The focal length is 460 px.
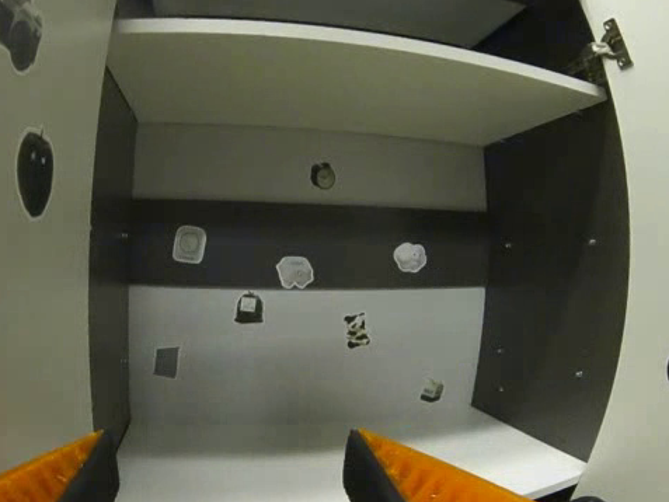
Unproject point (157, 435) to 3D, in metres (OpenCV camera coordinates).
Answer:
(-0.199, 0.255, 0.464)

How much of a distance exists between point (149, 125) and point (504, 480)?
2.038 ft

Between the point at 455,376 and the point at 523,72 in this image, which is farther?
the point at 455,376

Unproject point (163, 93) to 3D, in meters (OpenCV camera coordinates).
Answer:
(-0.169, -0.186, 0.410)

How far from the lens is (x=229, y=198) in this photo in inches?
21.07

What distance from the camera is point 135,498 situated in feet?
1.05

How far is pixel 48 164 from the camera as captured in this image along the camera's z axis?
6.91 inches

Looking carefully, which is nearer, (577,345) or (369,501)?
(369,501)

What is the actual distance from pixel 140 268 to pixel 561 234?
0.51m

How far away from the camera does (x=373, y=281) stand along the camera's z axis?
0.58 m

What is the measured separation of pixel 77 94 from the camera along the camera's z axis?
0.21 metres

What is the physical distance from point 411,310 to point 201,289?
0.915ft

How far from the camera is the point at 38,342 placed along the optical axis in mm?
169

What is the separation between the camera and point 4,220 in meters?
0.14

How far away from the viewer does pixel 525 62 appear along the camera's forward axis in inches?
20.39

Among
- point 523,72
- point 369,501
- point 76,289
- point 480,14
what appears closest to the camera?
point 369,501

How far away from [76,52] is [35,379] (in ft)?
0.65

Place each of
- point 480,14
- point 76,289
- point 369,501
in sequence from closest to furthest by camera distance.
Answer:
1. point 369,501
2. point 76,289
3. point 480,14

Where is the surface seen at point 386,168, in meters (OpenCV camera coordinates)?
(0.071, -0.121, 0.583)

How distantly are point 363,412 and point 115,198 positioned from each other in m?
0.45

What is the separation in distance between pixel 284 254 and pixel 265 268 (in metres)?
0.03

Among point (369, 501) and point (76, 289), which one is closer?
point (369, 501)

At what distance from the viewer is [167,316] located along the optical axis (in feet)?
1.71
